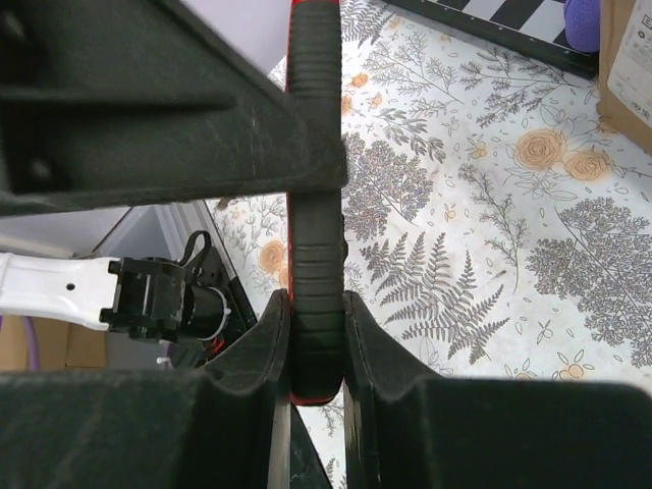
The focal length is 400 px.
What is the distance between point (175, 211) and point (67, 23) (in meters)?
0.559

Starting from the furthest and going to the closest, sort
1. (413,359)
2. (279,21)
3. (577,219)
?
(279,21) → (577,219) → (413,359)

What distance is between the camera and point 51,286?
1.173 ft

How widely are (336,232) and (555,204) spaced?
0.284 metres

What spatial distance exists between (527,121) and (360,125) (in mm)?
181

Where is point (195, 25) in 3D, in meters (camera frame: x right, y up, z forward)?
(-0.032, 0.054, 0.096)

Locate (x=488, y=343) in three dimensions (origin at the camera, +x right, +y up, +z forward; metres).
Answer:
(0.134, -0.078, 0.329)

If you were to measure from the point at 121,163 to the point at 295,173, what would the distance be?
4.3 centimetres

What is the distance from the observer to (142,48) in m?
0.096

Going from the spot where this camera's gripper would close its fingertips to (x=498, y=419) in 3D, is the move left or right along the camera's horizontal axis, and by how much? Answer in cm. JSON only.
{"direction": "right", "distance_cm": 1.9}

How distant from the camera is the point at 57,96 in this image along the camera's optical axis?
3.55 inches

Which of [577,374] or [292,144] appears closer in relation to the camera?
[292,144]

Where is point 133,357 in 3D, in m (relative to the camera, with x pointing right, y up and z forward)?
(-0.282, -0.158, 0.583)

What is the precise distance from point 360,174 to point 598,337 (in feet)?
0.888

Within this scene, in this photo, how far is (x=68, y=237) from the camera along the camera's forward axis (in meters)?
0.692

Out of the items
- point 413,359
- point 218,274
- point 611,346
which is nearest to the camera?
point 413,359

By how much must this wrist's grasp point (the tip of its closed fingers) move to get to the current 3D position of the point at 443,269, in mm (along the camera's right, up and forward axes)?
(109, 0, 218)

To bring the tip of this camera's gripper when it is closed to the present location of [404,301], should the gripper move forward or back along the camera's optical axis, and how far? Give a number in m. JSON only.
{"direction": "forward", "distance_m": 0.230}

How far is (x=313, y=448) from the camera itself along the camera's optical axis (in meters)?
0.389

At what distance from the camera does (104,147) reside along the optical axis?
0.313 feet

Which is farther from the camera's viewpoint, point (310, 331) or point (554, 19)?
point (554, 19)

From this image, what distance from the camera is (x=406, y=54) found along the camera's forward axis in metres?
0.461

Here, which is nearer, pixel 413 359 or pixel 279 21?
pixel 413 359

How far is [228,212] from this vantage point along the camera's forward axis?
55.3cm

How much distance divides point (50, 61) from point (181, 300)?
355mm

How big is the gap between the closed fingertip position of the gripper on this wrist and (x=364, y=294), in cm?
25.9

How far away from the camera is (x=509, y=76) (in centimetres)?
38.4
